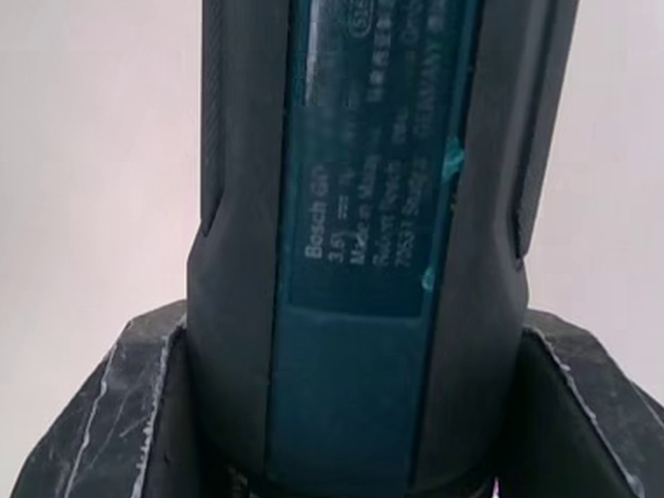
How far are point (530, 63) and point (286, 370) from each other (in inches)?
1.43

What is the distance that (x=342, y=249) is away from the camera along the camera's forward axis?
6.2cm

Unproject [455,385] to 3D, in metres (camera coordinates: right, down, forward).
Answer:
(0.012, 0.014, 0.069)

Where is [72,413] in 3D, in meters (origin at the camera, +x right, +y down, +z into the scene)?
(-0.025, 0.016, 0.065)

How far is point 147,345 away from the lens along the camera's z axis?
7.3cm

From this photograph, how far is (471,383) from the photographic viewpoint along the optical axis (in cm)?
7.0

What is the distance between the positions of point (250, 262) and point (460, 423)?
0.028m

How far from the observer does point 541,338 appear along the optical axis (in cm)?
7.6

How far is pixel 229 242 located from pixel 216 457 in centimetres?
2.6

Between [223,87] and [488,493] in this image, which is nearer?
[223,87]

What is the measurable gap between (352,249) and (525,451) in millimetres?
33

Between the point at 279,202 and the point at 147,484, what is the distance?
0.090 feet

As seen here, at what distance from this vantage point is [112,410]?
0.064m

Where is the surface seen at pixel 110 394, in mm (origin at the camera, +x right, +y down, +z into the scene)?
(-22, 14, 66)

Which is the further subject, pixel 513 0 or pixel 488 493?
pixel 488 493

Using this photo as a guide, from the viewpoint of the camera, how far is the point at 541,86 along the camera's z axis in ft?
0.207

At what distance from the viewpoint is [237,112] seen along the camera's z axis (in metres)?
0.062

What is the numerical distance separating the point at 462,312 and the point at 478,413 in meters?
0.014

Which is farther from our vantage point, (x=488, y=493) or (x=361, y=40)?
(x=488, y=493)

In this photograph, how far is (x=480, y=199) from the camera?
2.46 inches

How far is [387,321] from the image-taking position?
0.064 metres
